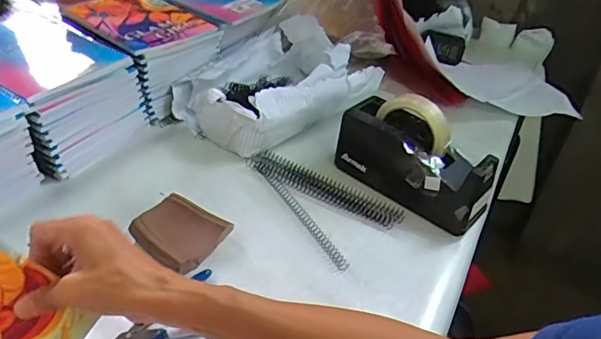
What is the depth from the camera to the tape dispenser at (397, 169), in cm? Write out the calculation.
Opposite edges: (343, 114), (490, 199)
Physical size across the line of sight: about 22.0 cm
Size in the image = sqrt((490 - 343)^2 + (199 - 114)^2) = 170 px
Focal length: about 500 px
Distance = focal length * physical size / size in the image = 500 * 22.0 / 170 = 64.7 cm
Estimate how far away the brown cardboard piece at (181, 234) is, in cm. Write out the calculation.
Opposite edges: (141, 213), (200, 265)
Physical size across the line of sight: about 8.8 cm
Size in the image = sqrt((200 - 141)^2 + (265 - 213)^2) = 79 px
Distance = focal length * physical size / size in the image = 500 * 8.8 / 79 = 55.7 cm
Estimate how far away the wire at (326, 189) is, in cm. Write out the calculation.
Opposite edges: (251, 157), (401, 222)
Physical size across the line of sight: about 21.8 cm
Size in the image = sqrt((401 - 251)^2 + (222 - 157)^2) = 163 px
Distance = focal length * physical size / size in the image = 500 * 21.8 / 163 = 66.9 cm
